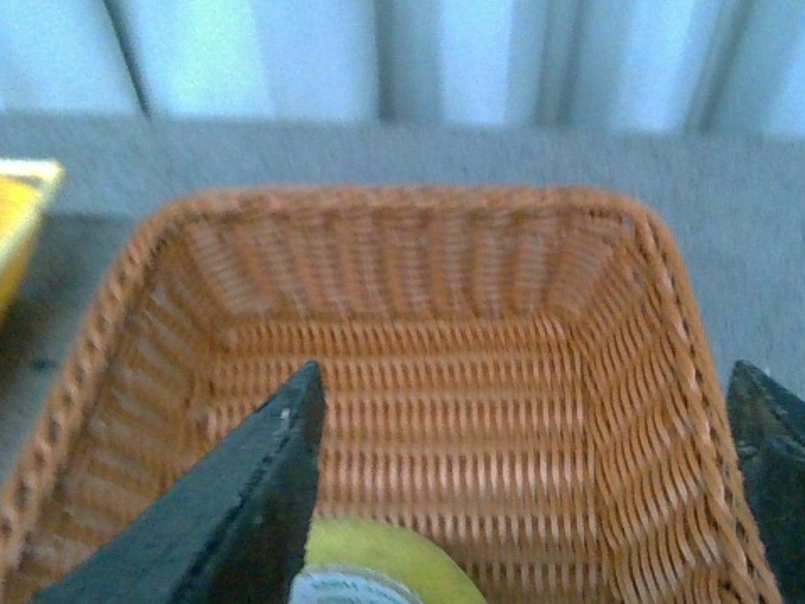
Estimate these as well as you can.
<question>up or down, gripper frame, gripper line to the tape at [385, 572], how far
(A) down: 12 cm
(B) up: 12 cm</question>
<answer>(A)</answer>
<question>Test item: indicate whether the brown basket at [427, 287] is located left or right of the gripper.
(A) left
(B) right</question>
<answer>(A)</answer>
<question>Is the gripper going to be short of the tape at [385, 572] even after moving 3.1 cm in the direction it points?
(A) Yes
(B) No</question>
<answer>(A)</answer>
<question>How far forward must the end effector still travel before its fingertips come level with the brown basket at [427, 287]?
(A) 20 cm
(B) 10 cm</question>
<answer>(A)</answer>
<question>How far should the hand move laterally to line up with the tape at [385, 572]?
(A) right: 3 cm
(B) left: 3 cm</question>
<answer>(B)</answer>
